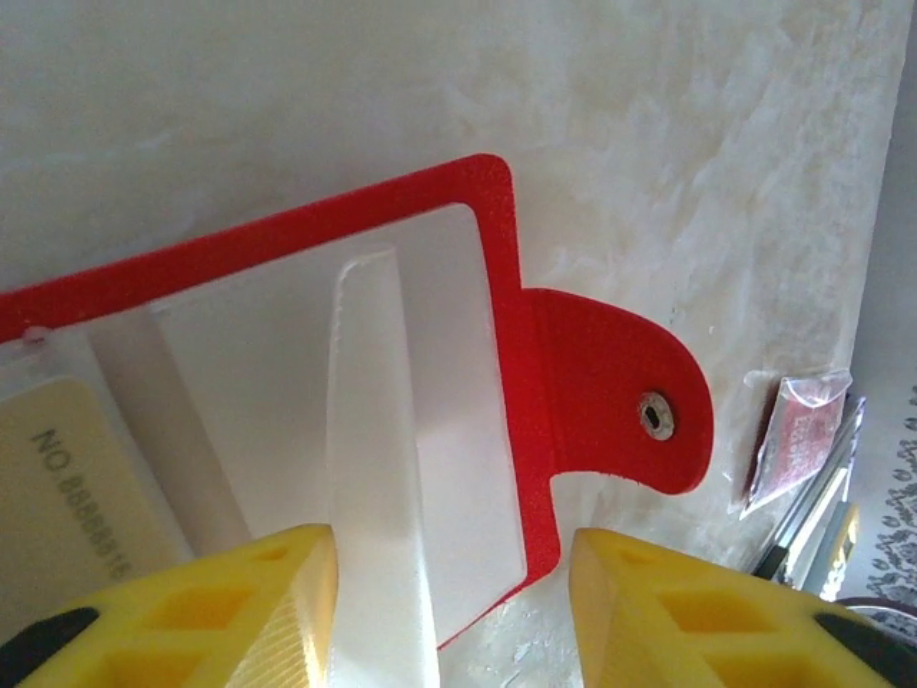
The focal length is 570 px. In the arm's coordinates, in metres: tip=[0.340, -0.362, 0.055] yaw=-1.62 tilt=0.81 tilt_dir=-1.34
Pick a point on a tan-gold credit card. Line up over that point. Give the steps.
Tan-gold credit card: pixel (83, 529)
Spot straight below the gripper: (330, 480)
Gap right in the image ≈ -0.047 m
Gap up in the image ≈ 0.014 m (measured in the arm's xy plane; from this camera angle, the point appears below the landing spot)
Image right, in the arm's axes = (cos(yaw), sin(yaw)) = (cos(-1.62), sin(-1.62)) = (-0.049, -0.999)
Image up, in the arm's axes = (-sin(yaw), cos(yaw)) = (0.999, -0.049)
Move = gap right · image right + gap up · image up = -0.047 · (-0.049, -0.999) + 0.014 · (0.999, -0.049) = (0.016, 0.046) m
New position = tip + move = (0.340, -0.362) + (0.016, 0.046) = (0.356, -0.316) m
Distance to move = √(0.016² + 0.046²) = 0.049 m
Lined up to begin with (within 0.02 m)? 0.049 ≥ 0.02, so no
